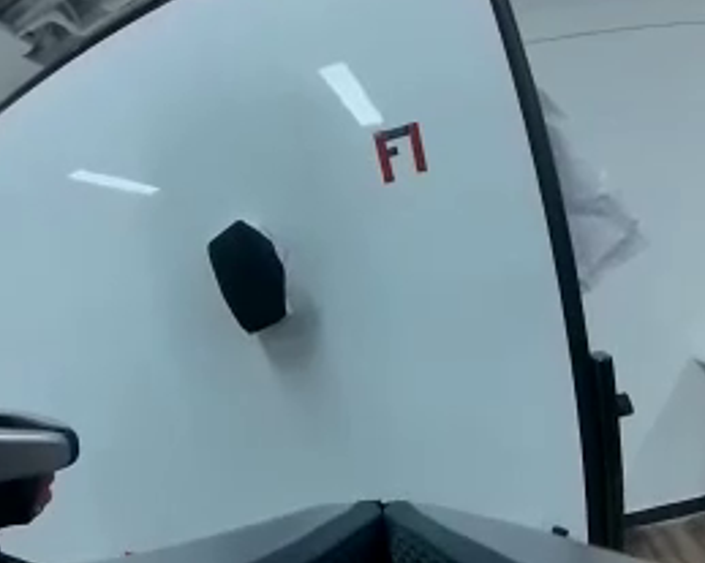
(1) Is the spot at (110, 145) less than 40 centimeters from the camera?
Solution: no
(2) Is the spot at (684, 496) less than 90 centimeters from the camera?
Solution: no
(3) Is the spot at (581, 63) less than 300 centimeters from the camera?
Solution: yes
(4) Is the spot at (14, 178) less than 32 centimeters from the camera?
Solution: no
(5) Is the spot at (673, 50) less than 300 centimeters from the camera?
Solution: yes
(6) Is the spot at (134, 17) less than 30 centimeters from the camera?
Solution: no
